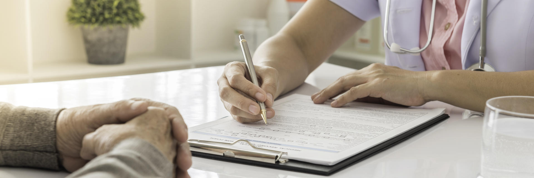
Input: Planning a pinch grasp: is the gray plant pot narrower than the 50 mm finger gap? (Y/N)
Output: N.
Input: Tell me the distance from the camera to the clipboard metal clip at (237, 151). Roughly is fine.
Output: About 797 mm from the camera.
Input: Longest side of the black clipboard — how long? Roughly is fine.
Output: It comes to about 293 mm.
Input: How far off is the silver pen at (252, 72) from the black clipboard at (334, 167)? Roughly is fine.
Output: approx 208 mm
